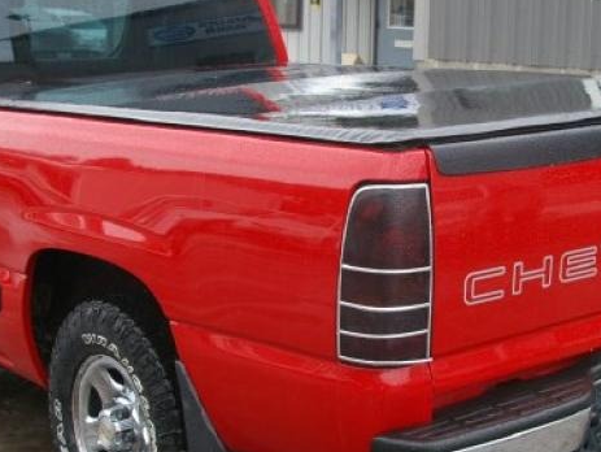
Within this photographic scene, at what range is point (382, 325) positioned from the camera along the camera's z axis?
114 inches

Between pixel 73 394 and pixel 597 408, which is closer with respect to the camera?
pixel 597 408

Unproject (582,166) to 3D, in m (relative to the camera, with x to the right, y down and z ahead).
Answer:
(0.73, -0.15, 3.22)

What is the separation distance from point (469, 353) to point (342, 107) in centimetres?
99

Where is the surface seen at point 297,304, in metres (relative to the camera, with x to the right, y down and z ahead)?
(-0.01, 0.19, 3.05)

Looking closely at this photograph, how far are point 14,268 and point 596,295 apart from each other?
193 centimetres

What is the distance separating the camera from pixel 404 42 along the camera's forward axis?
15.6 m

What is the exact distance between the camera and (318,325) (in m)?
3.00

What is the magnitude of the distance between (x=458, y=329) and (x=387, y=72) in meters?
2.54

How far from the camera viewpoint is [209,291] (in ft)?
10.8

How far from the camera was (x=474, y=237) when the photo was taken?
2990mm

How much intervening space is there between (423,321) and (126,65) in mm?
2776

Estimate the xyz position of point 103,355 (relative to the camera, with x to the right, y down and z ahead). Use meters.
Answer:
(-0.61, 0.40, 3.90)

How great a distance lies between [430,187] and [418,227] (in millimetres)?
100

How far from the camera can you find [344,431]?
3009mm

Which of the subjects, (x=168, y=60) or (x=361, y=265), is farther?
(x=168, y=60)

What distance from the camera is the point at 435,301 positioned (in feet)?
9.65

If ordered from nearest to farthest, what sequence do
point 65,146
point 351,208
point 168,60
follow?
point 351,208, point 65,146, point 168,60

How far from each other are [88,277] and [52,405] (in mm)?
452

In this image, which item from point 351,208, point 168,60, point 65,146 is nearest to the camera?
point 351,208

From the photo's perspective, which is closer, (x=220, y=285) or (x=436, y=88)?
(x=220, y=285)

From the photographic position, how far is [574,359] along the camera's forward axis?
3332 mm

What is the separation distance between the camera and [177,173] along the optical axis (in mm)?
3371
